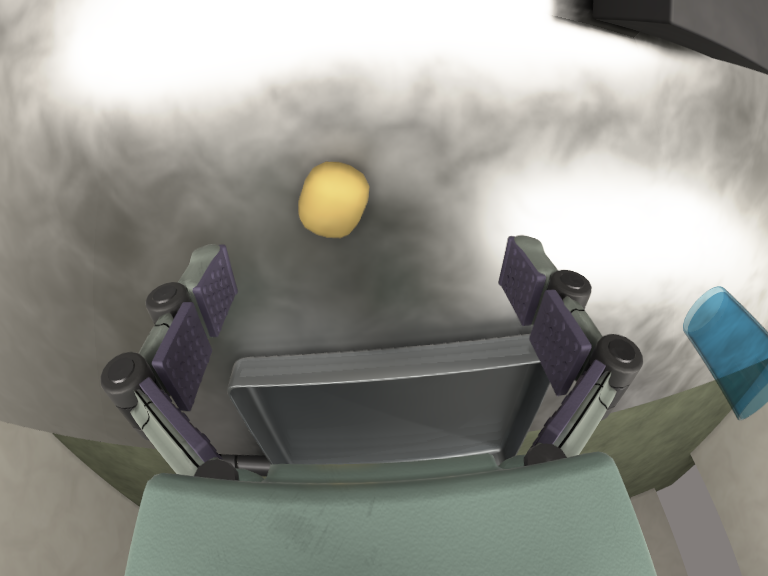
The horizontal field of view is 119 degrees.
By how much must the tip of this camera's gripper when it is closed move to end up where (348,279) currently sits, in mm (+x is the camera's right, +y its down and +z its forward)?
(-19, 4, 121)

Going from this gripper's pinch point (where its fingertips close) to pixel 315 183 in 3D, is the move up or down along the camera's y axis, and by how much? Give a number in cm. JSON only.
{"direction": "up", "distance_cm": 4.5}

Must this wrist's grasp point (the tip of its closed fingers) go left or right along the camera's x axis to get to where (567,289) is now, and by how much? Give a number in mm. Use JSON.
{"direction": "right", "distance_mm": 64}

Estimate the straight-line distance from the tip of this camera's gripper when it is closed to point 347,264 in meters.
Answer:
0.115

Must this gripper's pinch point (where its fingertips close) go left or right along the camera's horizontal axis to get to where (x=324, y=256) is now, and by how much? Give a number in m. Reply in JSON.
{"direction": "left", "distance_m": 0.034}

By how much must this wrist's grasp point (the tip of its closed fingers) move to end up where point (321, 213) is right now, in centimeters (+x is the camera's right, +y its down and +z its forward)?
(-2.7, -3.0, 5.4)

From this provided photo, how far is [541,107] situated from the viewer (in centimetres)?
19.2

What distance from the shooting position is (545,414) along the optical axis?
400 millimetres

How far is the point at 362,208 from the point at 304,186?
3.5 cm

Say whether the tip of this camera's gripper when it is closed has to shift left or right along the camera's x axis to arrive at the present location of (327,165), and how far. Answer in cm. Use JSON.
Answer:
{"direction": "left", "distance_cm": 2.4}

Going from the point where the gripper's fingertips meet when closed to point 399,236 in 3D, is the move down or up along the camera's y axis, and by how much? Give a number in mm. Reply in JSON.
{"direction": "up", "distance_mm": 24}

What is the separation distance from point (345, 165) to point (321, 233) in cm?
4.0

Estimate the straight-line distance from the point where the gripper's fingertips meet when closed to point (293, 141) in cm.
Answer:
10.6

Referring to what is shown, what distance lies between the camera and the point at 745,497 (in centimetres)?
225.8

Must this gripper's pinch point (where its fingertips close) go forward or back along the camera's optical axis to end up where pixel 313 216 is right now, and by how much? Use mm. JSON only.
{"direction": "forward", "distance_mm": 55}

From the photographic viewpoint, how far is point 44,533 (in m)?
1.593

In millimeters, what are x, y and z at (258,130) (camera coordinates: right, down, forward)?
(-72, -91, 192)

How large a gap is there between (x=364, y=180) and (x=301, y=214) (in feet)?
0.130

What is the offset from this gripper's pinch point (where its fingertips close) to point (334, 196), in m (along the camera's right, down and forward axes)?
(-0.020, -0.038, 0.049)

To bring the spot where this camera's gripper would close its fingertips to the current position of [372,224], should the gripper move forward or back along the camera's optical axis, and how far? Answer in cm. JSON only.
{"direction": "forward", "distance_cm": 9.6}
